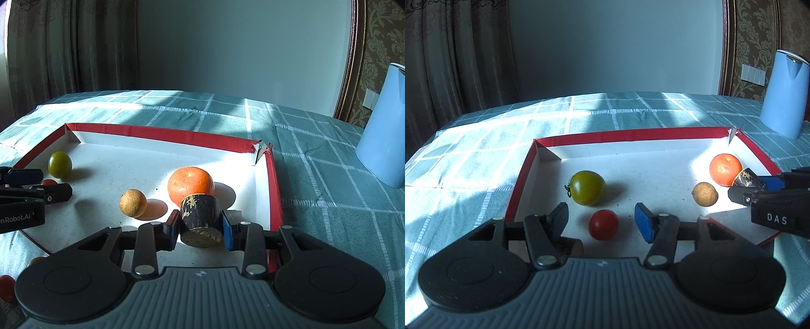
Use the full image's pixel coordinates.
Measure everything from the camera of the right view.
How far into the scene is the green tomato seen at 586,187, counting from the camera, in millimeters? It's 170 mm away.
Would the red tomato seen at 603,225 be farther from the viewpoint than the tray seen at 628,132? Nope.
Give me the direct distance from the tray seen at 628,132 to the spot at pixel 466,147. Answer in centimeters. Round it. ~31 cm
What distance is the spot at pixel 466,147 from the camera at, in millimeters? Estimated at 300 mm.
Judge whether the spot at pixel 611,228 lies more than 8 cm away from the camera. Yep.
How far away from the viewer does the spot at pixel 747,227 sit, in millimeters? Looks like 149 mm.
